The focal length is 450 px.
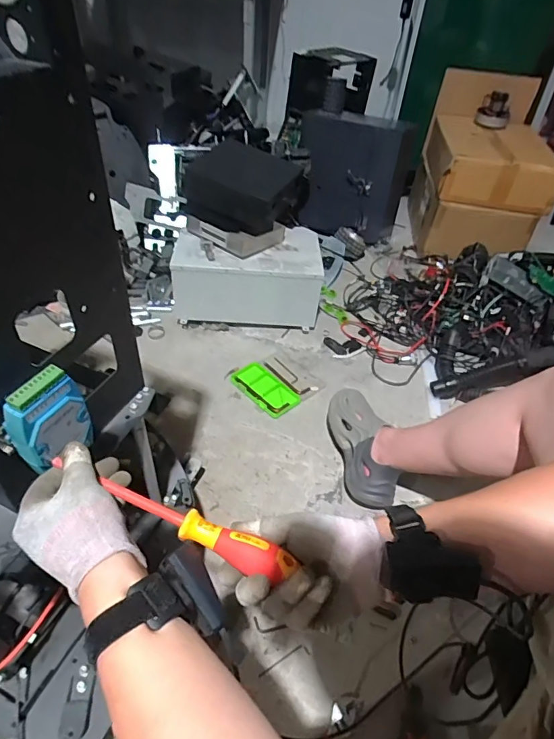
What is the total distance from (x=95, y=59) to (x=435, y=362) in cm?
133.8

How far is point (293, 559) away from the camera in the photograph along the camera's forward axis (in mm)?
376

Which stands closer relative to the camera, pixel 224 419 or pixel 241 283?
pixel 224 419

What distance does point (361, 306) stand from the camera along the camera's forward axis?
1.52 m

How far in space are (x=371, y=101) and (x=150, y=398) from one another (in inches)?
89.57

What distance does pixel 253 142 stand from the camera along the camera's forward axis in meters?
1.50

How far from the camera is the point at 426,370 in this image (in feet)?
4.30

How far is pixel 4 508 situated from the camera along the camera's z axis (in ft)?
1.56

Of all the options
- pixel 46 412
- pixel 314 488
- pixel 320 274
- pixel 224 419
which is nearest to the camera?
pixel 46 412

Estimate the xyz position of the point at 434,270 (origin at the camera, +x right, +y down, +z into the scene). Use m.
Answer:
(0.557, -0.346, 1.633)

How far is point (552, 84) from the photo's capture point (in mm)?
2049

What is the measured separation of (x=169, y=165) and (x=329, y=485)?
1118mm

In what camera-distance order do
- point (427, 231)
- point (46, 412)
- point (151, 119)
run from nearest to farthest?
point (46, 412), point (151, 119), point (427, 231)

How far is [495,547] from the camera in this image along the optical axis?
1.167 ft

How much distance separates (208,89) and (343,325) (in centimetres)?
91.8

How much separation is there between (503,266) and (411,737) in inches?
50.24

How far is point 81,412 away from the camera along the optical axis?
1.447 ft

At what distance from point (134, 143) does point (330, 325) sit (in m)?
0.85

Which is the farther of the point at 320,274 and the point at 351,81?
the point at 351,81

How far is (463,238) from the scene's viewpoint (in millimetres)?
1662

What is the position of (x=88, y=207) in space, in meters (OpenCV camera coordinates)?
(-0.179, -0.152, 0.430)

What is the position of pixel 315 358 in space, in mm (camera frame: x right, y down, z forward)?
(112, -32, 1329)

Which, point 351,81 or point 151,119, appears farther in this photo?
point 351,81
